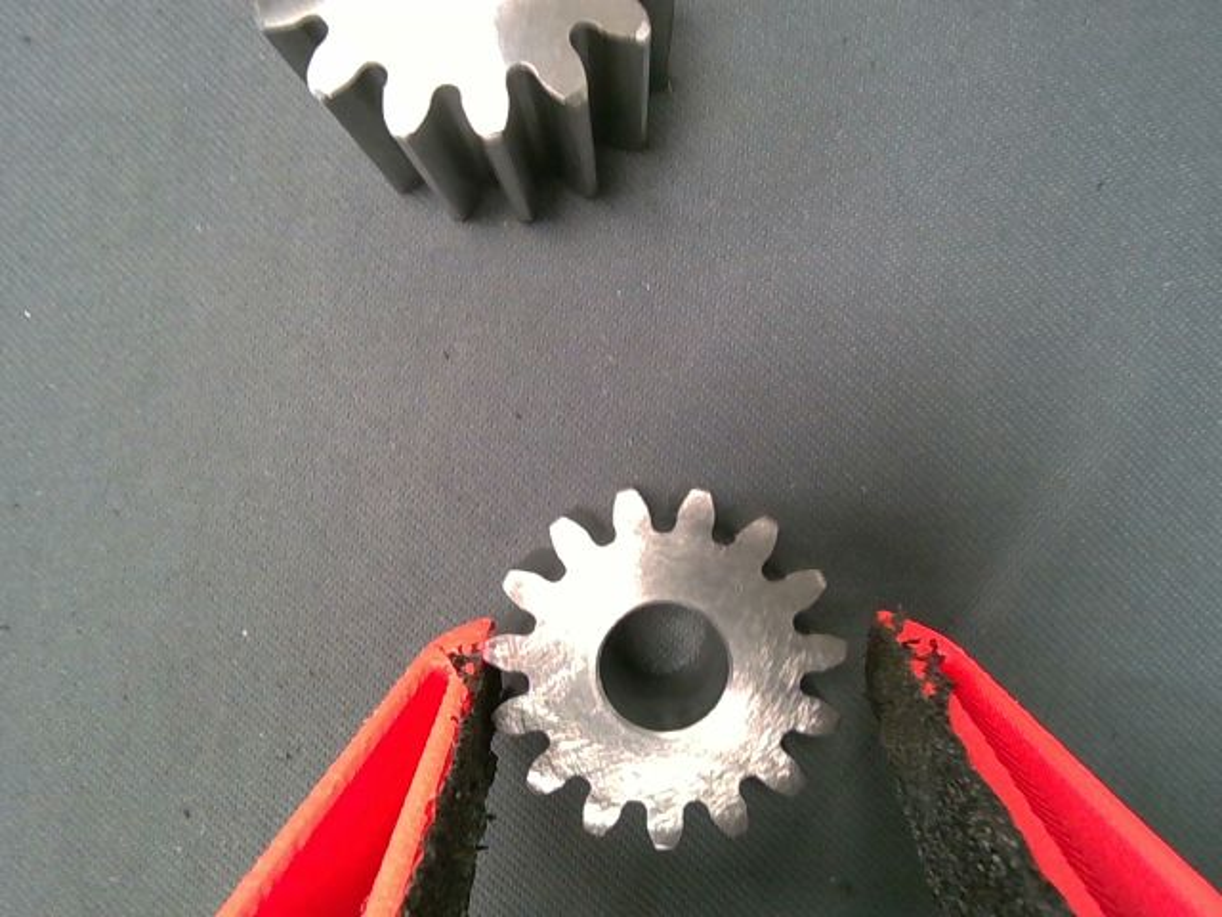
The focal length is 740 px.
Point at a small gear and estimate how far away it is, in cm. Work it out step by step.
Pixel: (655, 765)
Endpoints: (633, 799), (706, 491)
Span in pixels = √((706 - 633)² + (799 - 491)²) = 317 px
Real span ≈ 3.7 cm
Distance = focal length × real span / span in pixels = 740 × 3.7 / 317 = 8.6 cm
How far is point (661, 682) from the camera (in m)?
0.094
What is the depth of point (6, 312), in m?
0.104
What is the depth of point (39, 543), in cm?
10.4
